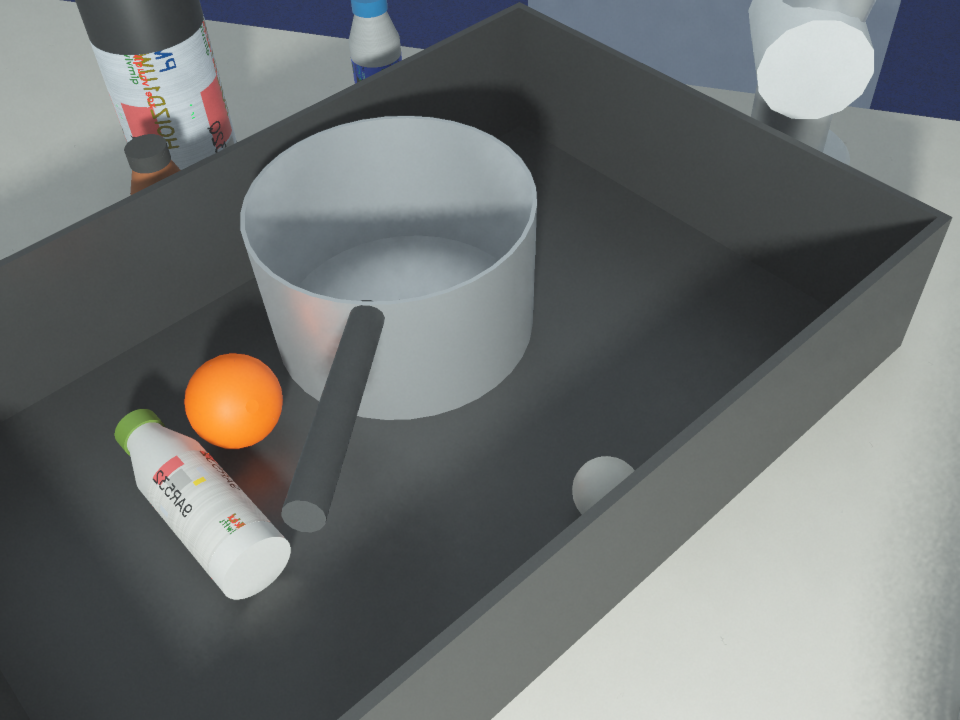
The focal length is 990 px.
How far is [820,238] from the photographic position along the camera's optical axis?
2.336 ft

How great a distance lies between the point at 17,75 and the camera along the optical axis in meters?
1.017

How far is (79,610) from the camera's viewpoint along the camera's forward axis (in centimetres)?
59.6

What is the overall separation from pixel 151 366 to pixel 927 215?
54.8 cm

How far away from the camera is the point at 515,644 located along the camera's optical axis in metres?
0.505

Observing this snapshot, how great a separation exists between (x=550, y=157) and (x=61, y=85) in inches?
20.13

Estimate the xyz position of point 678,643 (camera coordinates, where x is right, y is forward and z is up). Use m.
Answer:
(0.115, 0.569, -0.164)

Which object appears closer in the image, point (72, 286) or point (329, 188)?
point (72, 286)

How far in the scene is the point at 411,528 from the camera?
62.5cm

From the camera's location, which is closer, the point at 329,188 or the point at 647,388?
the point at 647,388

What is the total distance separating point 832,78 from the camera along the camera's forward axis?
2.371 feet

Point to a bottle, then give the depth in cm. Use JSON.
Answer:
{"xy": [203, 506], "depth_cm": 58.7}

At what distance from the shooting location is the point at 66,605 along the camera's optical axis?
1.963 ft

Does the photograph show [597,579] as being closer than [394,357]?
Yes

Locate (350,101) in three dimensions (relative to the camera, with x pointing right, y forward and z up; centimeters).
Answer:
(-10.0, 75.8, 19.9)

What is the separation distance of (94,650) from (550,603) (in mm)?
275

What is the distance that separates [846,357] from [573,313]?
20.3cm

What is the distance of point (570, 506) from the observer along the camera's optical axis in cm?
63.1
